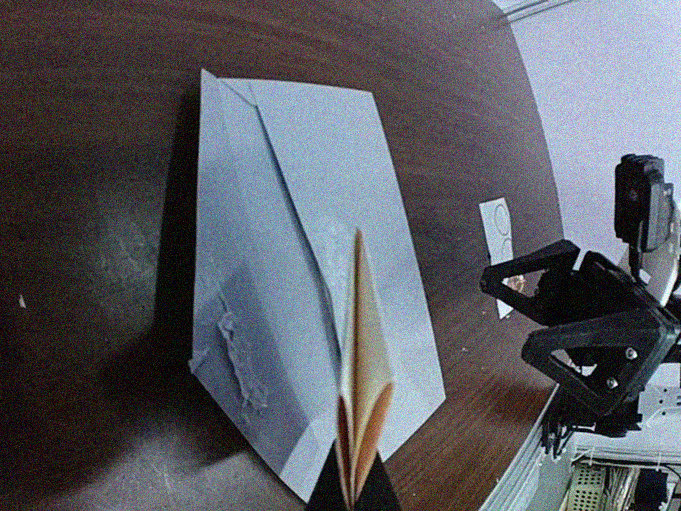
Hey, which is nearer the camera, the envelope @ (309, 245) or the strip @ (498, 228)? envelope
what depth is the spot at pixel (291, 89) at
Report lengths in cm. 17.1
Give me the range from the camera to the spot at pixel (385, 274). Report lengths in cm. 21.0
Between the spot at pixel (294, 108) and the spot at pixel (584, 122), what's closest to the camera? spot at pixel (294, 108)
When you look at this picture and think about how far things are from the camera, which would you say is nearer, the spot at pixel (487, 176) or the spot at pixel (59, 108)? spot at pixel (59, 108)
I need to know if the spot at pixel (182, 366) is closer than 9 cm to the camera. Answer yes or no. no
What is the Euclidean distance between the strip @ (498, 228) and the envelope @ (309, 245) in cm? 24.2
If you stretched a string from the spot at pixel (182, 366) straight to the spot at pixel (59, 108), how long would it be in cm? 11.0
